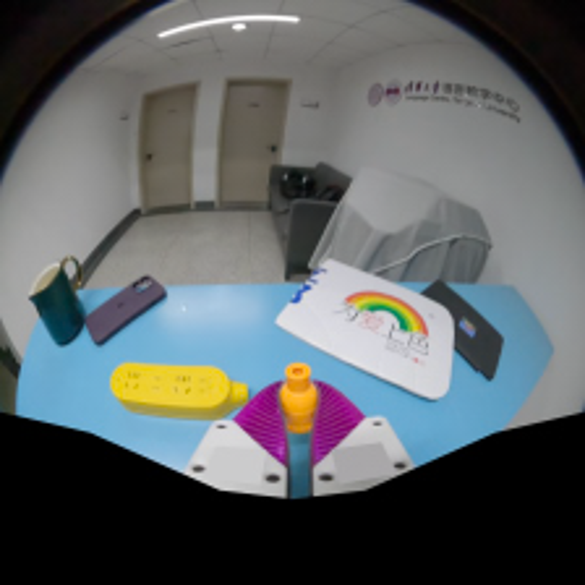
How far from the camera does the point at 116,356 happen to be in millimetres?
246

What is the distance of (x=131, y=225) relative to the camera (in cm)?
257.3

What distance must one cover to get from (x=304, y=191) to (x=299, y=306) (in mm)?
2299

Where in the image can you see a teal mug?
(56, 304)

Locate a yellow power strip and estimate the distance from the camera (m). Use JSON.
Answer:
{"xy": [176, 387], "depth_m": 0.206}

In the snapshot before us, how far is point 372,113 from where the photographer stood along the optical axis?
1.592 meters

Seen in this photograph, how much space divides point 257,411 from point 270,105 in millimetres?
3560

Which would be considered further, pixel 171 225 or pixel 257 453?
pixel 171 225

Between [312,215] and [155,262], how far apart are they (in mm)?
1550

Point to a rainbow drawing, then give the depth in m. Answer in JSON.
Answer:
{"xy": [395, 309], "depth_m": 0.379}

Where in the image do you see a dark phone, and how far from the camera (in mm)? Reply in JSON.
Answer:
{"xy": [121, 312], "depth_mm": 295}

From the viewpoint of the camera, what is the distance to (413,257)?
27.31 inches

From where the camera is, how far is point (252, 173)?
303.6cm

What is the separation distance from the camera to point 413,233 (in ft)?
2.121

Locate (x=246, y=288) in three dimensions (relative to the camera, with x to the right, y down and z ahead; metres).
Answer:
(-0.082, -0.006, 0.403)

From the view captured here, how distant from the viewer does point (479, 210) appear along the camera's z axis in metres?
0.835

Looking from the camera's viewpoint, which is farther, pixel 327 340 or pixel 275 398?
pixel 327 340

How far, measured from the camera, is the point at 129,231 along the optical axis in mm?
2440

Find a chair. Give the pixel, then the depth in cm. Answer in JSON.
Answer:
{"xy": [393, 220], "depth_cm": 69.3}

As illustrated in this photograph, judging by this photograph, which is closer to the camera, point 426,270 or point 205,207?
point 426,270

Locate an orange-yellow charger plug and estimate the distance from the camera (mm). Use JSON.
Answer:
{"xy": [299, 398], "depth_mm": 122}

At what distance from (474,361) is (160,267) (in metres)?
2.247

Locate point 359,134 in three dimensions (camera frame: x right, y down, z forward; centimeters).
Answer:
(70.1, -167.0, 192.2)
